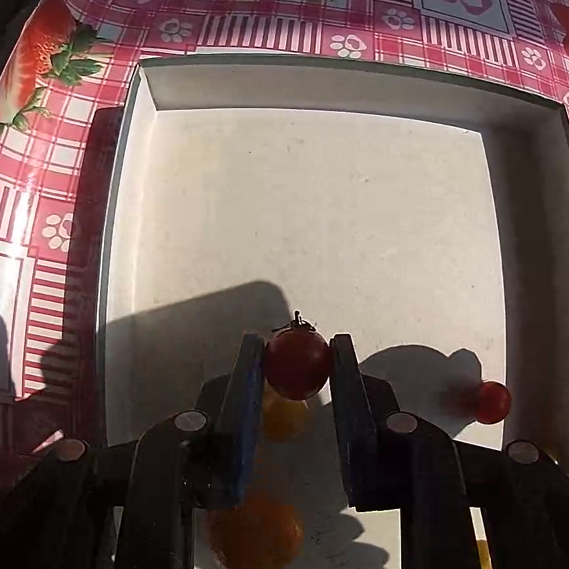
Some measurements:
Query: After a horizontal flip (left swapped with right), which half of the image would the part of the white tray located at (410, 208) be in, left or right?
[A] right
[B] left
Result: B
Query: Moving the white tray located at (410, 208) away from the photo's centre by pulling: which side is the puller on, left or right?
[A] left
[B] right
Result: B
